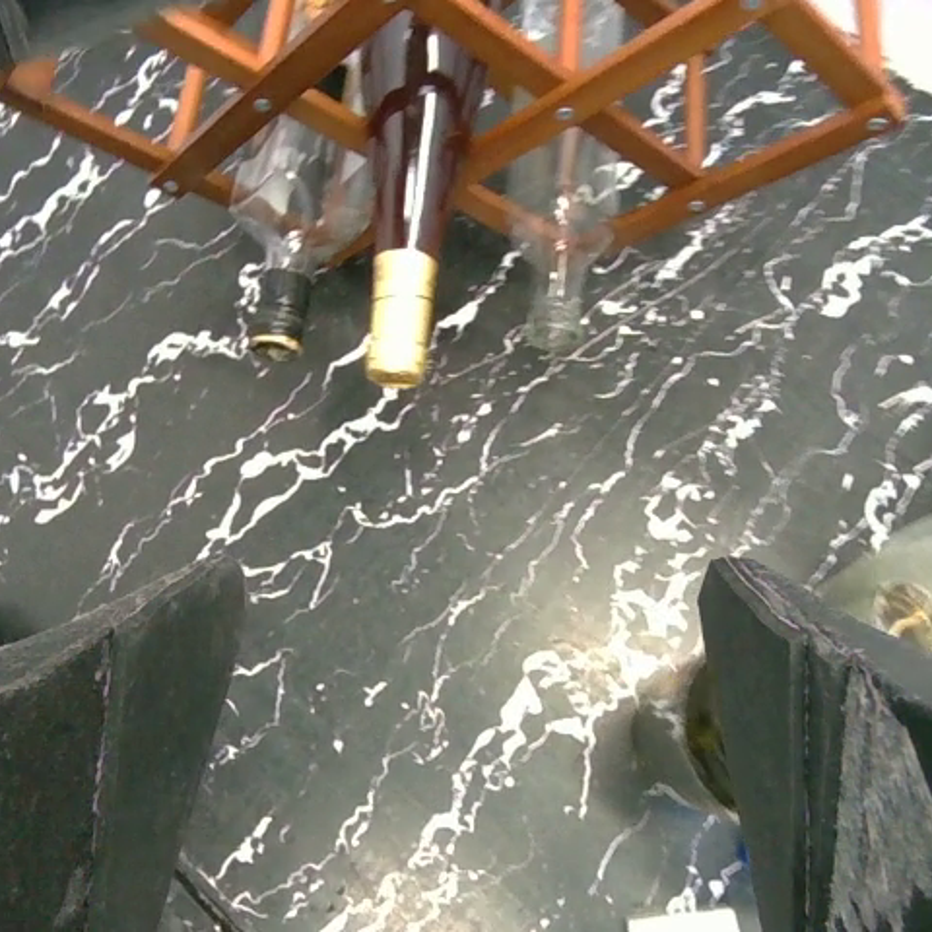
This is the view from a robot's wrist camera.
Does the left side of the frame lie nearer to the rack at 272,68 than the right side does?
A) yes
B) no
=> A
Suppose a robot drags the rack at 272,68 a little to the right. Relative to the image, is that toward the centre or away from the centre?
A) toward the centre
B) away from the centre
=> A
